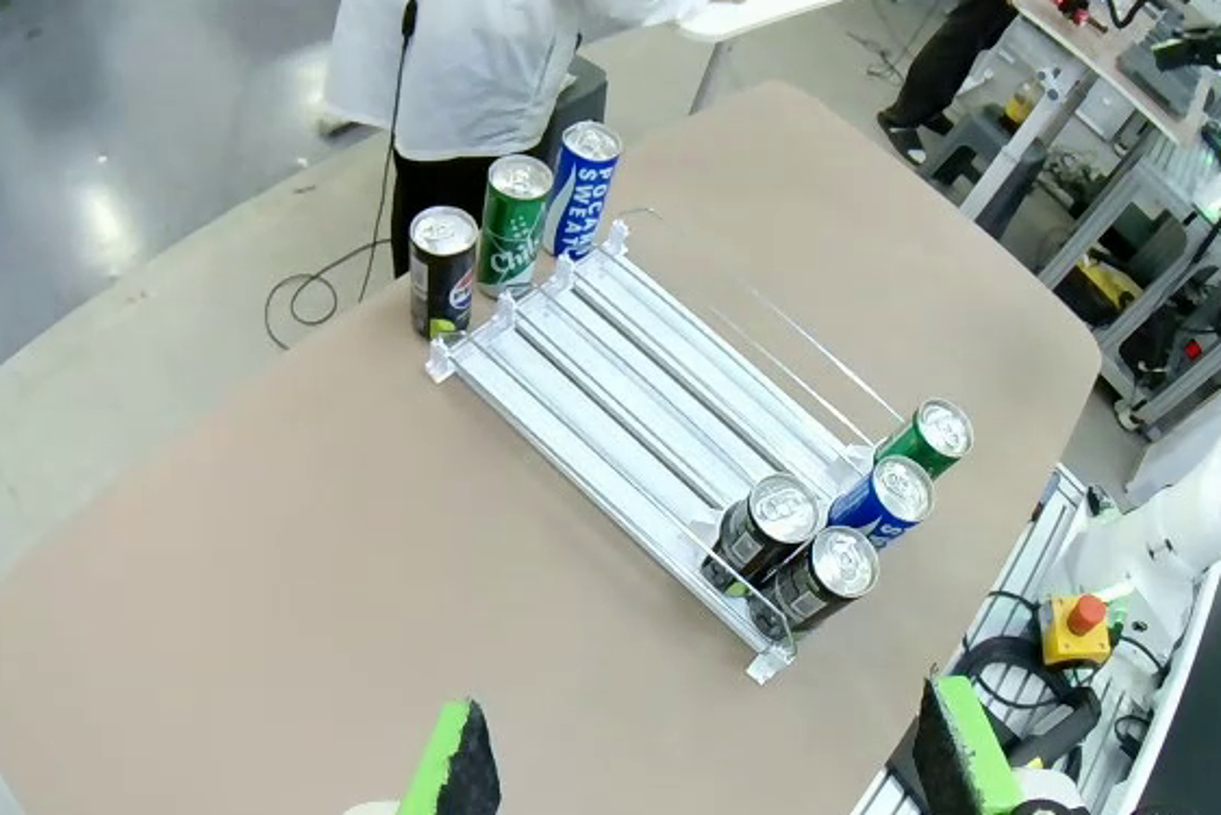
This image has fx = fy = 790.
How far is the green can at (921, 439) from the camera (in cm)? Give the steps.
Actual size ≈ 4.5 cm
Edge pixels: (906, 424), (948, 466)
Apparent size = √((948 - 906)² + (466 - 424)²) = 59 px
Depth = focal length × actual size / apparent size = 790 × 4.5 / 59 = 60.3 cm
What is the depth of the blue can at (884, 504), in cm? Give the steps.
Actual size ≈ 4.5 cm
Edge pixels: (863, 482), (907, 528)
Apparent size = √((907 - 863)² + (528 - 482)²) = 64 px
Depth = focal length × actual size / apparent size = 790 × 4.5 / 64 = 55.5 cm
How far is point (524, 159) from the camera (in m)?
0.602
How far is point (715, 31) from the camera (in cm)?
102.9
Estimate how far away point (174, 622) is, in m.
0.501
